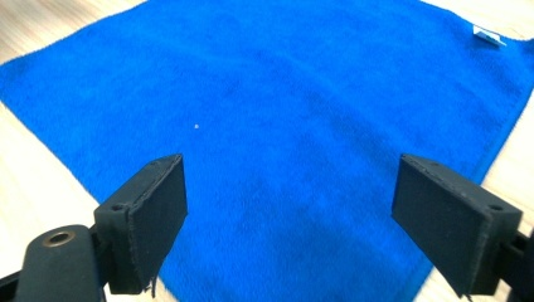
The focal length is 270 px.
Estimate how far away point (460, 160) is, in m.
0.158
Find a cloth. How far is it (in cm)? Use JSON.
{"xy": [284, 81], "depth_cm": 19.4}
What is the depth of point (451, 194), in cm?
7.0
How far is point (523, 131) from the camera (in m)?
0.170
